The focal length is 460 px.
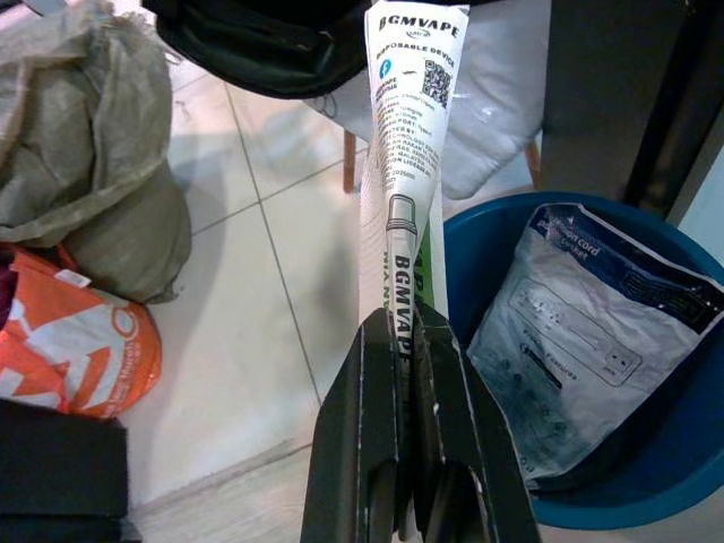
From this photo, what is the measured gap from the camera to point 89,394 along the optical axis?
0.75 metres

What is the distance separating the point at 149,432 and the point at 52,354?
240 millimetres

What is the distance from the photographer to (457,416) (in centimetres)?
6.7

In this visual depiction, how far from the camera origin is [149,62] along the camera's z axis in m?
0.89

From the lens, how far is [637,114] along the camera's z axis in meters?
0.39

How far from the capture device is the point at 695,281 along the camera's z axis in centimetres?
39.1

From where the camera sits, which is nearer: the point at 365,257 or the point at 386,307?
the point at 386,307

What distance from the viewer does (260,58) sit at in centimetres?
48.5

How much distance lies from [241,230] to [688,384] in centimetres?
80.6

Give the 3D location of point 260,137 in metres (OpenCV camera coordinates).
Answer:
(-0.245, -0.314, 1.096)

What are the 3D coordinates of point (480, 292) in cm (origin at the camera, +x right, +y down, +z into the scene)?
(14.0, 2.6, 56.9)

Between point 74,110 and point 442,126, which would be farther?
point 74,110

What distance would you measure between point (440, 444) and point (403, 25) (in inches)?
3.81

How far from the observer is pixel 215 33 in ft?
1.57

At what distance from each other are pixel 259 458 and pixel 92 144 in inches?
23.01

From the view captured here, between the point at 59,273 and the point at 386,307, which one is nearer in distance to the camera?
the point at 386,307

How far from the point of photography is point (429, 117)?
10.7 cm
